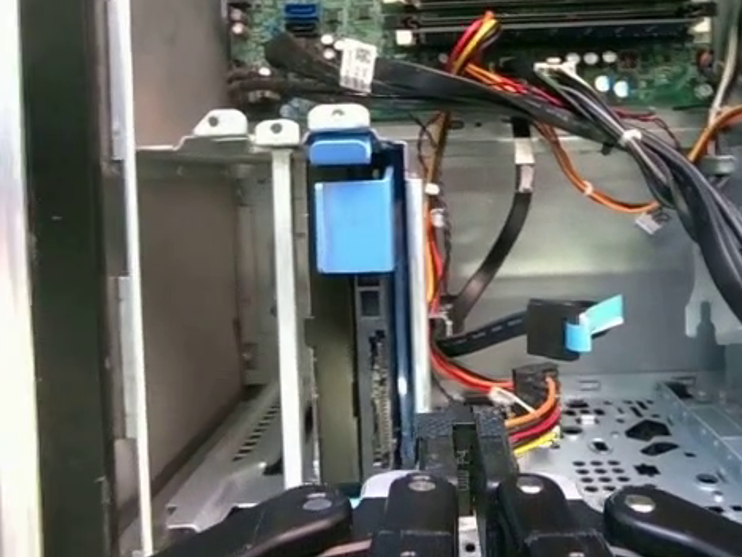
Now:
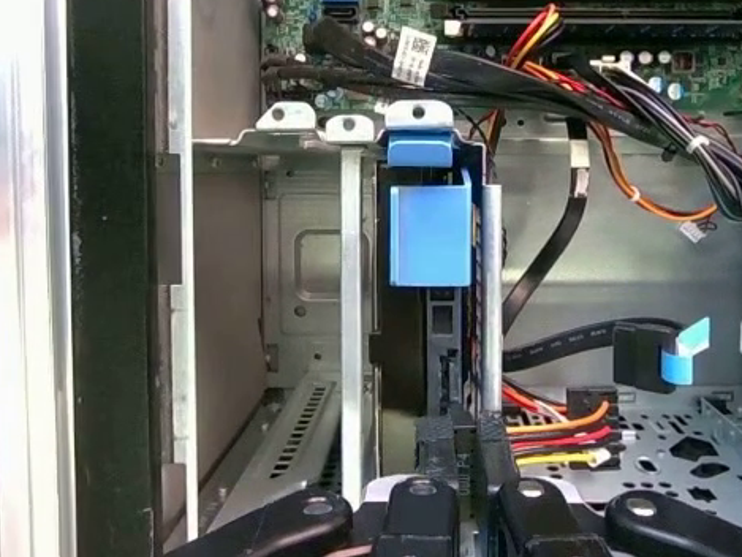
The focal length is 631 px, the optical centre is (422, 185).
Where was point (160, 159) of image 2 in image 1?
[105, 164]
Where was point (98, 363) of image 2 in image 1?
[54, 347]
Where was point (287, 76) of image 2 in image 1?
[250, 88]
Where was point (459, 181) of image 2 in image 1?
[382, 176]
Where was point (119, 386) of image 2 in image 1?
[73, 368]
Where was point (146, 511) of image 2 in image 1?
[100, 482]
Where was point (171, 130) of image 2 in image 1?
[115, 138]
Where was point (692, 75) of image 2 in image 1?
[638, 73]
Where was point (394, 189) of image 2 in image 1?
[319, 185]
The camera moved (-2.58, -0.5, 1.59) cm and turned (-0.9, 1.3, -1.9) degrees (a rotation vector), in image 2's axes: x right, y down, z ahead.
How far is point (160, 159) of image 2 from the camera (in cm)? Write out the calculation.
Match in image 1: (105, 164)
Lens distortion: small
With the camera's turn undone = (105, 164) rotated by (0.9, -1.3, 1.9) degrees = (88, 143)
Parallax in x = 88 − 160 = -72 px
Pixels from centre = 88 − 422 = -334 px
Depth = (focal length × move right − pixels from centre × move ahead) ÷ parallax = (631 × (-2.58) − (-334) × 1.59) ÷ (-72) = (-1627.98 − (-531.06)) ÷ (-72) = -1096.92 ÷ (-72) = 15.2 cm
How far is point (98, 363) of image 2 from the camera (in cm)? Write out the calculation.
Match in image 1: (54, 347)
Lens distortion: small
With the camera's turn undone = (54, 347) rotated by (0.9, -1.3, 1.9) degrees = (31, 326)
Parallax in x = 31 − 98 = -67 px
Pixels from centre = 31 − 422 = -391 px
Depth = (focal length × move right − pixels from centre × move ahead) ÷ parallax = (631 × (-2.58) − (-391) × 1.59) ÷ (-67) = (-1627.98 − (-621.69)) ÷ (-67) = -1006.29 ÷ (-67) = 15.0 cm
